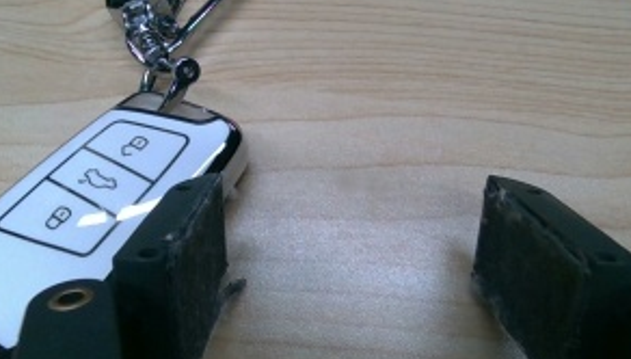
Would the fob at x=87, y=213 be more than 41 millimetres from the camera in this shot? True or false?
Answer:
True.
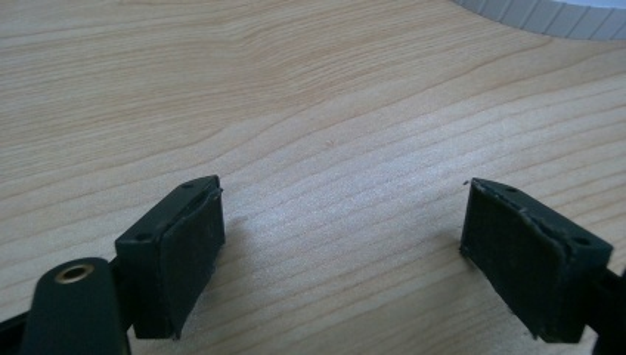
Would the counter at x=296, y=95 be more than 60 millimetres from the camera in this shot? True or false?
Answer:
True.
